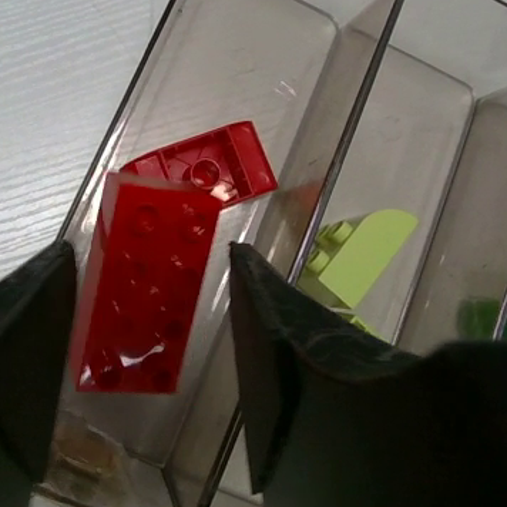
To push the red lego @ (155, 225) aside, should the gripper travel along the left or right part of the frame? Answer in JSON. -> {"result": "left"}
Reading the objects left to right like words in a sentence, does the red lego @ (155, 225) come before or after the pale green lego @ (351, 257)? Answer in JSON. -> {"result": "before"}
